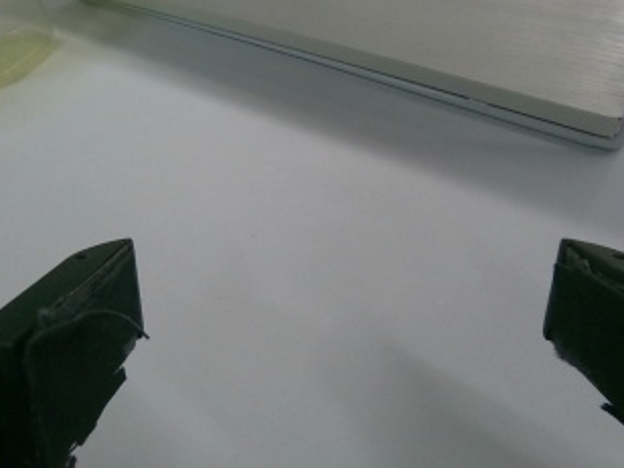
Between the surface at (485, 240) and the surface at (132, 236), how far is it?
~5.6 inches

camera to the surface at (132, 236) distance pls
Close to 7.4 inches.

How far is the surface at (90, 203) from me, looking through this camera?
About 8.0 inches from the camera.

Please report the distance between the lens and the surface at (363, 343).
It's about 5.7 inches away.

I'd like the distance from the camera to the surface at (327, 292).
Roughly 6.2 inches from the viewpoint.

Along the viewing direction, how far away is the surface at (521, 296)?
It's 5.8 inches away.

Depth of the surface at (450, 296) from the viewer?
Depth: 5.9 inches.

